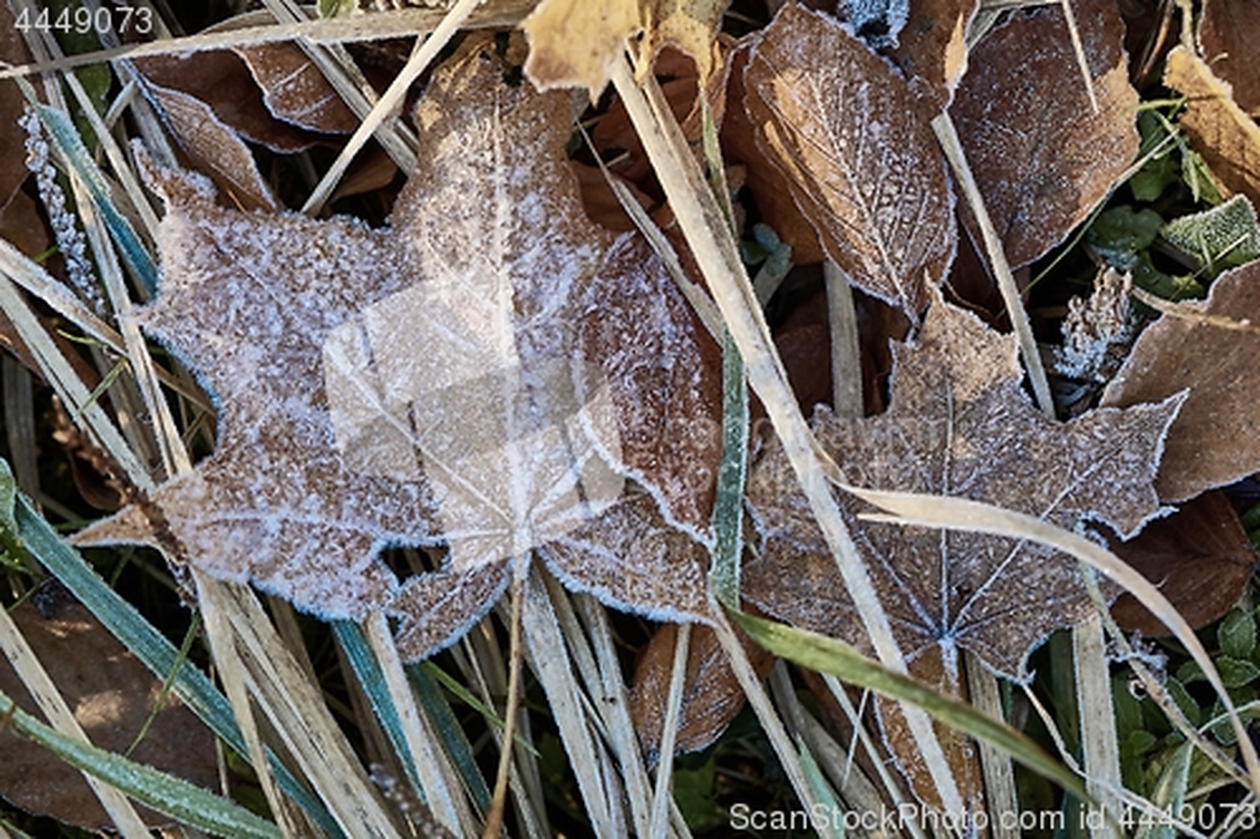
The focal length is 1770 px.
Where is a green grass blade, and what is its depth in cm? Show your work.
Position in the image: (903, 691)
Endpoints: (732, 613), (1089, 799)
Span in pixels = sqrt((1089 - 732)**2 + (799 - 613)**2) = 403 px
Physical span ~ 7.0 cm
Distance = focal length * physical span / span in pixels = 1770 * 7.0 / 403 = 30.7 cm
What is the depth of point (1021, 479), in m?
0.34
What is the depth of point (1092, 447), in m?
0.33
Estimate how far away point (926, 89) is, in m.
0.34
